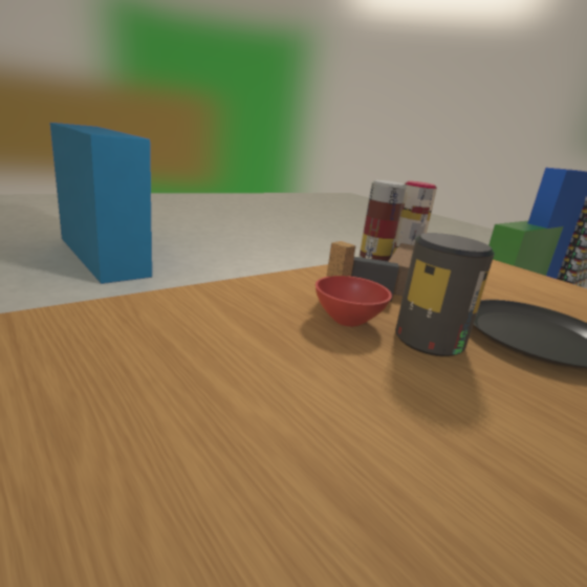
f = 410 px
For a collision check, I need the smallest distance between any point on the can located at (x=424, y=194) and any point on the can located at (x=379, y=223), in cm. 2.9 centimeters
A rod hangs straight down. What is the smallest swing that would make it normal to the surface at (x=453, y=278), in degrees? 90°
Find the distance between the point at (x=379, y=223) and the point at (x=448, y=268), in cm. 27.2 centimeters
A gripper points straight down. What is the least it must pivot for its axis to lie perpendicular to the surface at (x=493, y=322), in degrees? 0°
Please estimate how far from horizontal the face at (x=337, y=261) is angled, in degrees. 90°
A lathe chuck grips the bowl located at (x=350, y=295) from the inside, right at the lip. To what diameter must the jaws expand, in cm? 7.9 centimeters
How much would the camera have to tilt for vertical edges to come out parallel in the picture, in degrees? 22°
